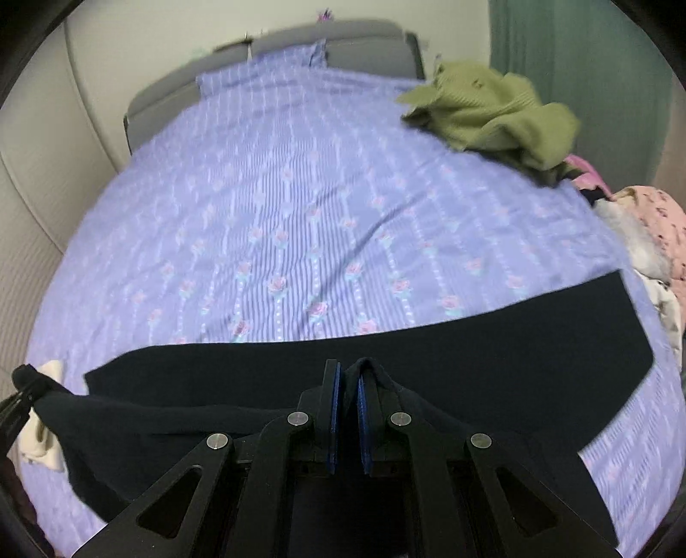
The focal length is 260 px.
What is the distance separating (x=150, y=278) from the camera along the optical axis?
1.173ft

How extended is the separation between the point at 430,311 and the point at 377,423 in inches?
8.89

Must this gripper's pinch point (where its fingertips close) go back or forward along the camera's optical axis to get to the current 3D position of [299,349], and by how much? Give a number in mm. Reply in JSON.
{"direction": "forward", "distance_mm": 138}

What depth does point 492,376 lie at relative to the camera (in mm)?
233

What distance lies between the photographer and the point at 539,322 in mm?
255

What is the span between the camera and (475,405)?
0.723 feet

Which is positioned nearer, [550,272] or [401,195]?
[550,272]

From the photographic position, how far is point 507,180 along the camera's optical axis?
40.9 centimetres

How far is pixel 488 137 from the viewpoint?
41.5 centimetres

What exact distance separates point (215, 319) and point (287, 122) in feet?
2.24

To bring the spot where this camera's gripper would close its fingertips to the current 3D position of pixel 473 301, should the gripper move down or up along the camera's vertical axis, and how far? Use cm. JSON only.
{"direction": "up", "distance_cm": 2.8}

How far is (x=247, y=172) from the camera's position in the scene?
0.49 meters

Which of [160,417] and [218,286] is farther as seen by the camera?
[218,286]

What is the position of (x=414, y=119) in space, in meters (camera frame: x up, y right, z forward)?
(0.484, 0.185, 0.597)

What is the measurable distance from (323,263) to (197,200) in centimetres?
34.3

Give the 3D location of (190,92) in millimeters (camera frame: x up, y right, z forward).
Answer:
(1111, -866, 938)

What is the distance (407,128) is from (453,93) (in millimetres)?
169

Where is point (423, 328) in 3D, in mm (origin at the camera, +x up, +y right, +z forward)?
(-35, 81, 272)

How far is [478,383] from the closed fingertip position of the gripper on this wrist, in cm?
17.3

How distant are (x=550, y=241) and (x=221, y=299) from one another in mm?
493

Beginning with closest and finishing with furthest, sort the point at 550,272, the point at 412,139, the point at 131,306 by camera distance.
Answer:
the point at 550,272, the point at 131,306, the point at 412,139

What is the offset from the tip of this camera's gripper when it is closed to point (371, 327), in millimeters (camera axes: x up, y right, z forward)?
(2, 25, 153)

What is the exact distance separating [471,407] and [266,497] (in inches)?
9.15

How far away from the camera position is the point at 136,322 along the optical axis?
311 millimetres

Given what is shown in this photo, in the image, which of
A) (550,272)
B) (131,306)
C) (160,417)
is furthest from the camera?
(131,306)

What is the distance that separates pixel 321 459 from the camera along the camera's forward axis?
0.06 metres

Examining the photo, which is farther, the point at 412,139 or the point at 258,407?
the point at 412,139
